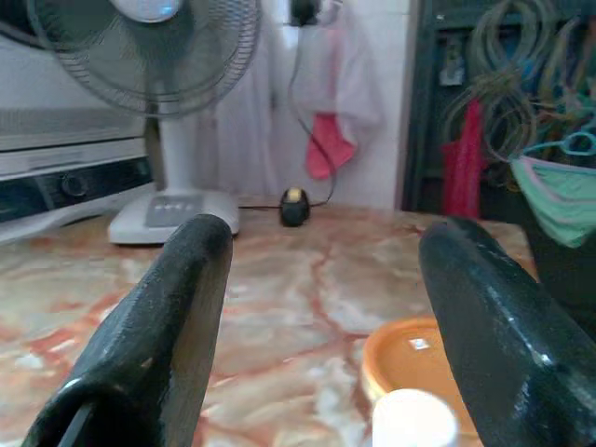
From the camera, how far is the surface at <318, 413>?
The depth is 311 mm.
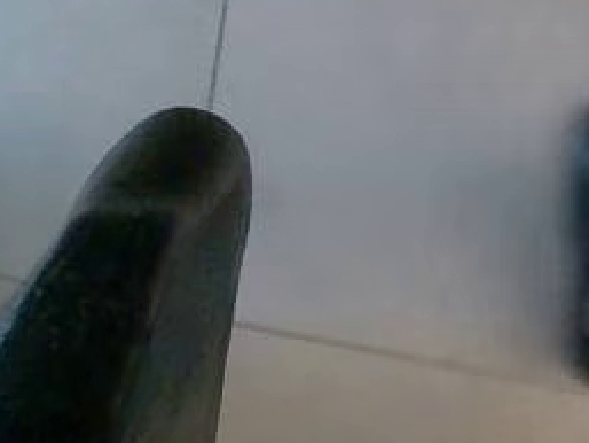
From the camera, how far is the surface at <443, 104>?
The depth is 611 mm.
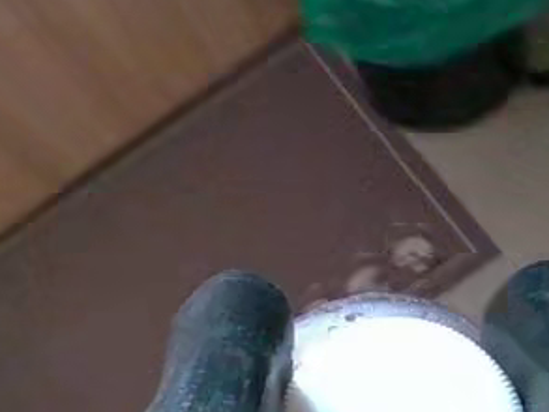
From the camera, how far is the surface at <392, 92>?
The depth is 956 mm.
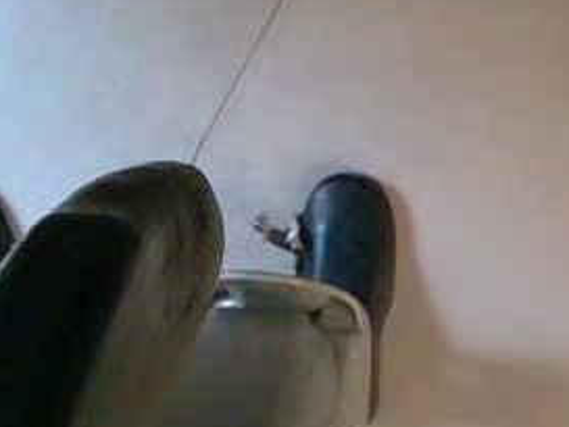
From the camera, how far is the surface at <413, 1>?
The depth is 615 mm.
